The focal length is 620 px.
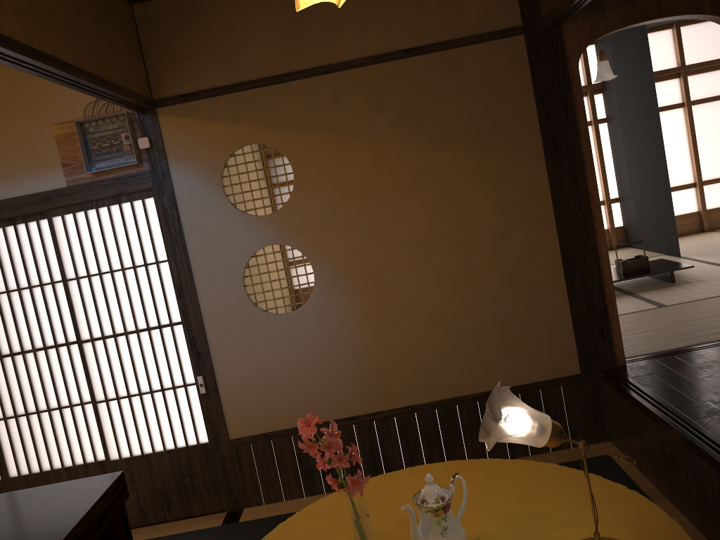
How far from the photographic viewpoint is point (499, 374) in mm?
3712

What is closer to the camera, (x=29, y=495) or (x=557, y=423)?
(x=557, y=423)

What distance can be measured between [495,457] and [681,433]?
49.8 inches

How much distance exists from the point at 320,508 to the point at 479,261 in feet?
6.22

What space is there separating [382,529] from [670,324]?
317 cm

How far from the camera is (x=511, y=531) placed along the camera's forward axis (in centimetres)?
181

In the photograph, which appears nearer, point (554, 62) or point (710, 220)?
point (554, 62)

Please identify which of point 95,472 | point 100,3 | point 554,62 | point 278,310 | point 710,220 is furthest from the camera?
point 710,220

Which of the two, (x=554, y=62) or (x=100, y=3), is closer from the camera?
(x=100, y=3)

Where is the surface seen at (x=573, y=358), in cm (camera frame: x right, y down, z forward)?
(127, 63, 370)

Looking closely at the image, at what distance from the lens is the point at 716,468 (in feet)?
8.12

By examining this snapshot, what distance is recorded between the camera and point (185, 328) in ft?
12.1

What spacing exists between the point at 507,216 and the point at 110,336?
96.7 inches

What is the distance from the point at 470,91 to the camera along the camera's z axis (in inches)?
140

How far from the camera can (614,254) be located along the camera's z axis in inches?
293

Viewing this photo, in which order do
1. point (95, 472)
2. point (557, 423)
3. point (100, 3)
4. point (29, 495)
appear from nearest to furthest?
1. point (557, 423)
2. point (29, 495)
3. point (100, 3)
4. point (95, 472)

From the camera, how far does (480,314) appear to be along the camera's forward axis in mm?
3680

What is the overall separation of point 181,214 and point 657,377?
283 cm

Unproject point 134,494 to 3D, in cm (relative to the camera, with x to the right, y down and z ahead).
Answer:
(-138, 149, 381)

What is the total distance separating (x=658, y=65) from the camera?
1180 centimetres

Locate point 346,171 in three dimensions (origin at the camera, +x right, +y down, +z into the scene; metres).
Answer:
(-0.08, -0.46, 3.61)

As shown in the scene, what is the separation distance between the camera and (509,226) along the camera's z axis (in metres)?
3.63

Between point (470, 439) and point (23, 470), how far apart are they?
4295 mm
